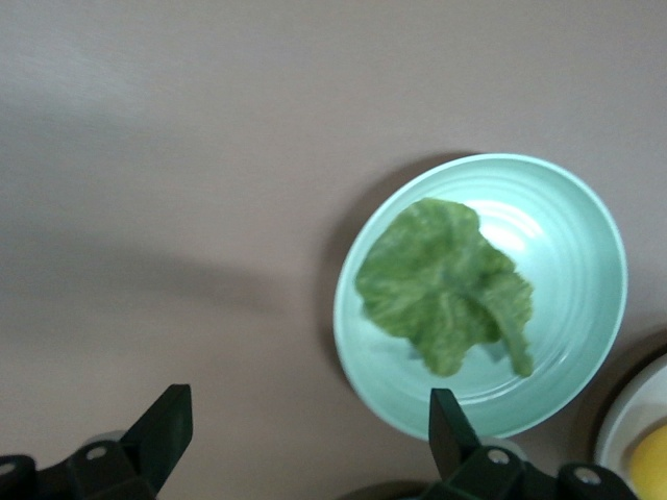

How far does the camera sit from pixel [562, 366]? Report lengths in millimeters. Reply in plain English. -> Pixel [562, 366] sits about 290 mm away.
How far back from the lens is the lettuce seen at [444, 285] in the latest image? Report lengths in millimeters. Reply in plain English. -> Approximately 254 mm.
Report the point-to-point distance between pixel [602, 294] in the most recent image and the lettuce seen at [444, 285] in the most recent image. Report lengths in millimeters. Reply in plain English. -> 119 mm
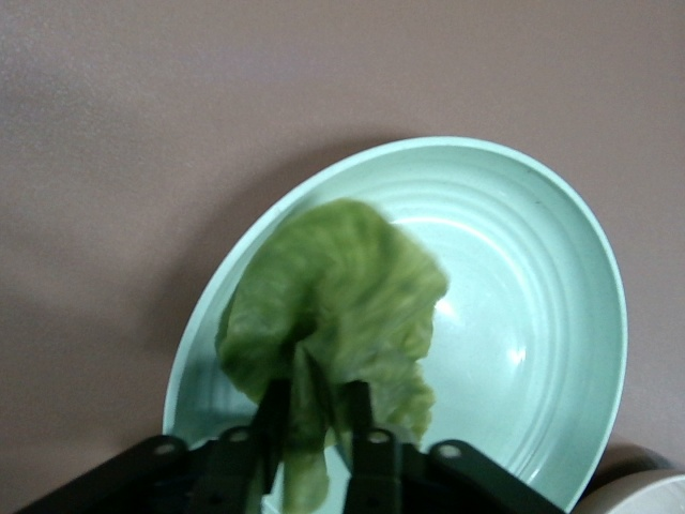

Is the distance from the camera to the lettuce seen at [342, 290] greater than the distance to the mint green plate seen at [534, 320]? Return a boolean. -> false
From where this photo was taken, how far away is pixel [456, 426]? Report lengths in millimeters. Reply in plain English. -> Maybe 189 mm.
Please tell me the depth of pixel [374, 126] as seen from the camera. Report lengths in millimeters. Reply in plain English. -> Its depth is about 161 mm.
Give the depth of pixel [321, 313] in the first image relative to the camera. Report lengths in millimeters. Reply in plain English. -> It's 277 mm away.
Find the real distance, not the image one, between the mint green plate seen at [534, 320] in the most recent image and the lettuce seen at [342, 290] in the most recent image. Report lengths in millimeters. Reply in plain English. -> Somewhere around 101 mm.
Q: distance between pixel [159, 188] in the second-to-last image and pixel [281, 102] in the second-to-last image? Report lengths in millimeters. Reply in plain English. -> approx 91 mm
